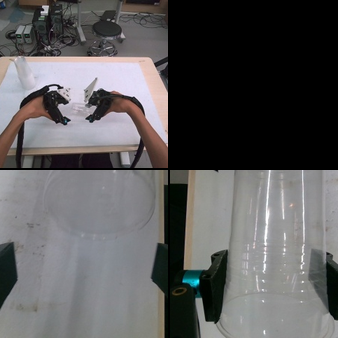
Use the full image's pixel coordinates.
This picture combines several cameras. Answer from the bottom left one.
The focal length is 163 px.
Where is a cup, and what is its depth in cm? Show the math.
Position in the image: (99, 200)
Endpoints: (43, 197), (155, 197)
Apparent size = 155 - 43 = 112 px
Actual size ≈ 15.1 cm
Distance = focal length * actual size / apparent size = 163 * 15.1 / 112 = 22.0 cm
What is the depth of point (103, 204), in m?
0.21
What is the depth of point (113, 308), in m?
0.19
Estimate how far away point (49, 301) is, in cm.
18.5
